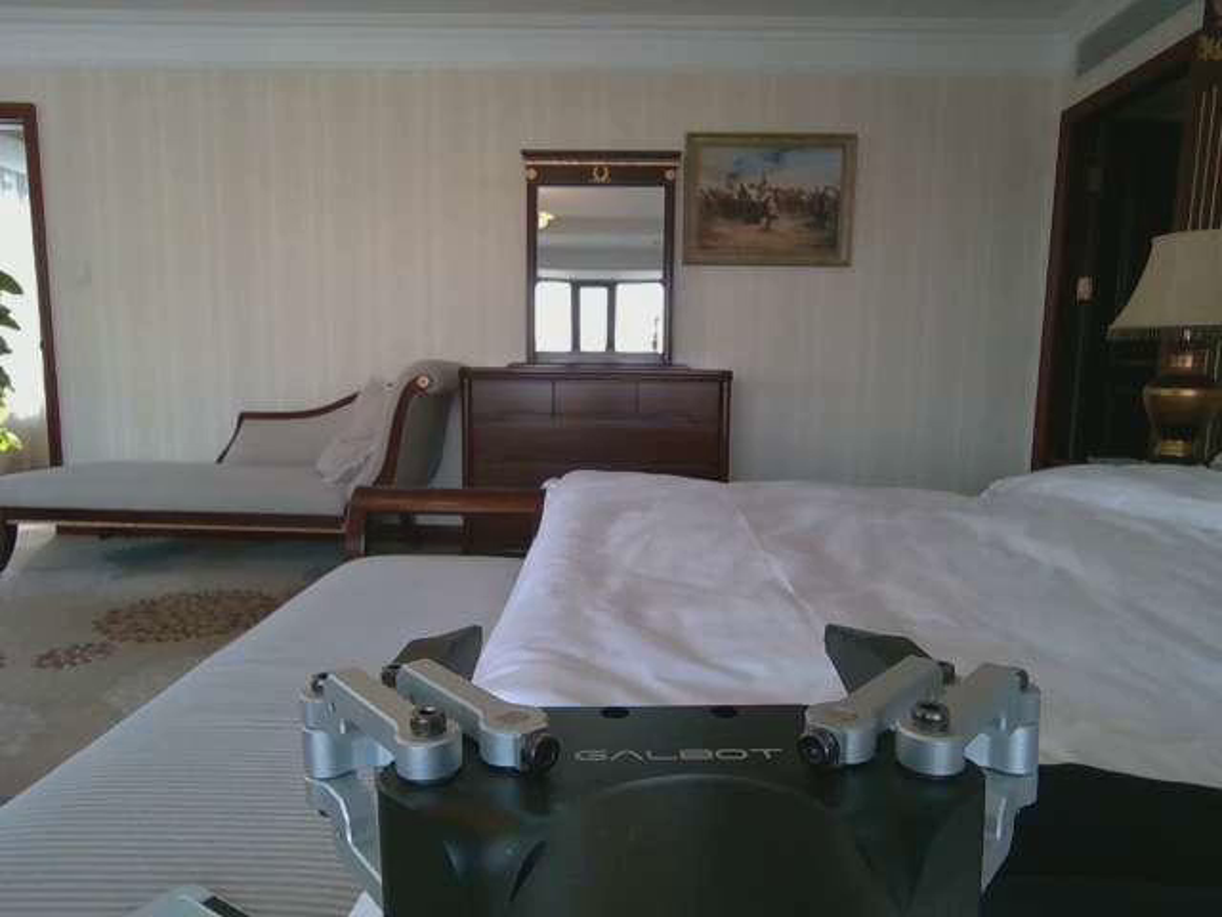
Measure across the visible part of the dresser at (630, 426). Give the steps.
Actual span ≈ 113.0 cm
Edge pixels: (464, 426), (728, 426)
Span in the image = 728 − 464 = 264 px
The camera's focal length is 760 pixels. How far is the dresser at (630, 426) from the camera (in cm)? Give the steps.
Distance = focal length × actual span ÷ span in the image = 760 × 113.0 ÷ 264 = 325.3 cm
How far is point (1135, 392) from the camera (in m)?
3.441
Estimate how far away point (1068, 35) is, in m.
3.446
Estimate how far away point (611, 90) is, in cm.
352.6
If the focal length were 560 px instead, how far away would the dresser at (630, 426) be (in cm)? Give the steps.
Distance = focal length × actual span ÷ span in the image = 560 × 113.0 ÷ 264 = 239.7 cm
